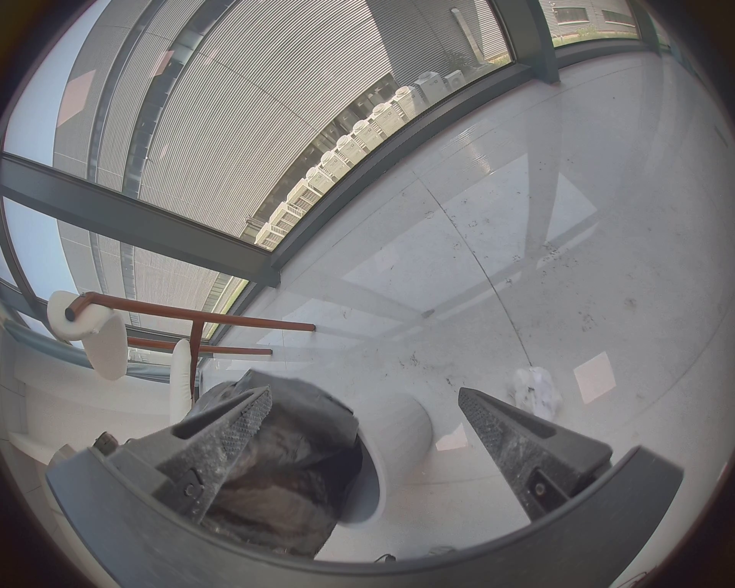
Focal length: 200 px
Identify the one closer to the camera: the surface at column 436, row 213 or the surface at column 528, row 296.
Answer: surface at column 528, row 296
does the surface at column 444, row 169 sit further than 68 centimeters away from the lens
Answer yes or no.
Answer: no
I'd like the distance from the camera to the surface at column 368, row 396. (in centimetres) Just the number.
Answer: 50.3
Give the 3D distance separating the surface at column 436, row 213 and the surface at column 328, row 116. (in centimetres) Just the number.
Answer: 46.1
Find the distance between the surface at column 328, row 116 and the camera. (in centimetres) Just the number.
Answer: 48.4
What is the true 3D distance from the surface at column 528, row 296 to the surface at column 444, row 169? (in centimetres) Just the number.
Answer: 41.3
